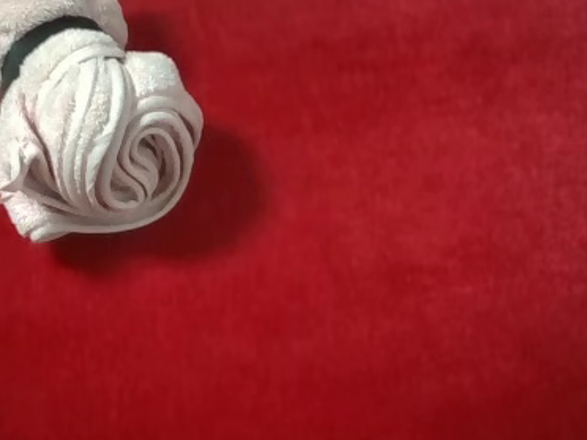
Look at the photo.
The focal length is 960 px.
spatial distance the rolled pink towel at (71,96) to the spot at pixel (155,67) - 0.046 meters
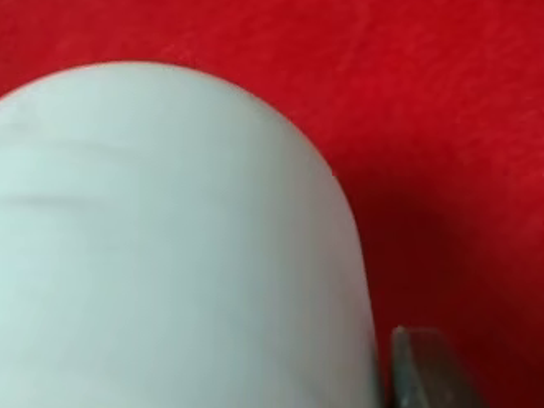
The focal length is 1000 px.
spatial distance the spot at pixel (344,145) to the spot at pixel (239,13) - 0.045 meters
